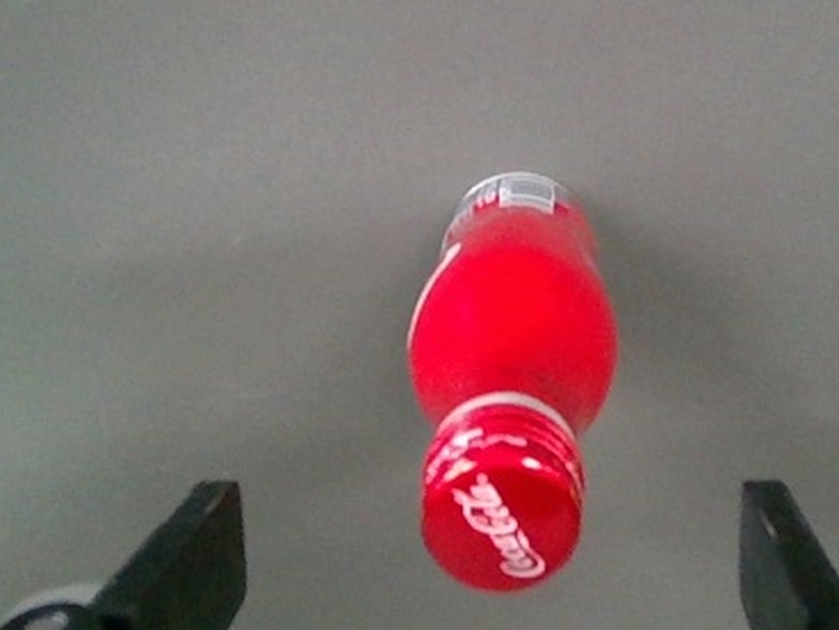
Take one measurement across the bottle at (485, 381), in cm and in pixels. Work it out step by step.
Actual size ≈ 4.4 cm
Edges: (413, 381), (609, 381)
Size in the image = 609 − 413 = 196 px
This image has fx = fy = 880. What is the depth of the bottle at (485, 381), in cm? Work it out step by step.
Distance from the camera = focal length × actual size ÷ size in the image = 880 × 4.4 ÷ 196 = 19.8 cm
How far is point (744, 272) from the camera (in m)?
0.336
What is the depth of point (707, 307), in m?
0.339
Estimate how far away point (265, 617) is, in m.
0.369
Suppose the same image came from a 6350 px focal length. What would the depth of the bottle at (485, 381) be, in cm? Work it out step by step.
Distance from the camera = focal length × actual size ÷ size in the image = 6350 × 4.4 ÷ 196 = 142.6 cm
